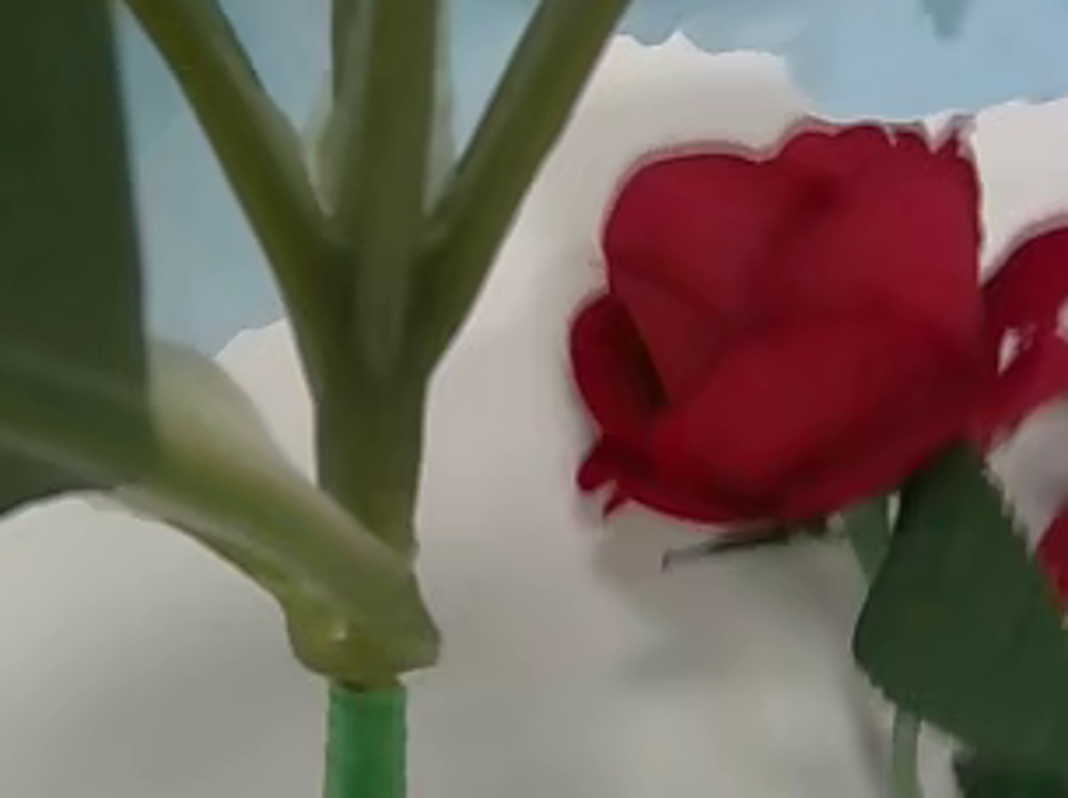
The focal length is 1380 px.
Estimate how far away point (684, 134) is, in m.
0.282
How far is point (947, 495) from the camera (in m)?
0.205
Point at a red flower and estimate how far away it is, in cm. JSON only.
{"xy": [817, 320], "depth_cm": 21.1}
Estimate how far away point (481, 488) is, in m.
0.256
